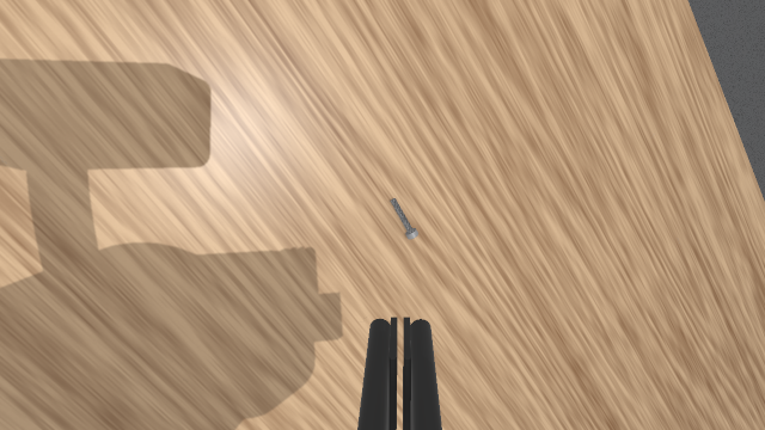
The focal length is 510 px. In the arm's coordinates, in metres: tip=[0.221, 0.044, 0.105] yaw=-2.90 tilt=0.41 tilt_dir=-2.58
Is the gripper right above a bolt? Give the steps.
Bolt: at (410, 231)
Where the gripper would land: (308, 254)
Offset right in the picture: about 0.048 m
Offset up in the picture: about 0.009 m
Picture right, in the arm's axes = (cos(yaw), sin(yaw)) = (cos(-2.90), sin(-2.90)) = (-0.971, -0.239)
Picture up, in the arm's axes = (-sin(yaw), cos(yaw)) = (0.239, -0.971)
Move = offset right * picture right + offset up * picture up = 0.048 * (-0.971, -0.239) + 0.009 * (0.239, -0.971) = (-0.044, -0.020) m
New position = tip + move = (0.221, 0.044) + (-0.044, -0.020) = (0.177, 0.024) m
Distance to move = sqrt((-0.044)^2 + (-0.020)^2) = 0.048 m
Lined up (within 0.02 m)? 0.048 >= 0.02, so no
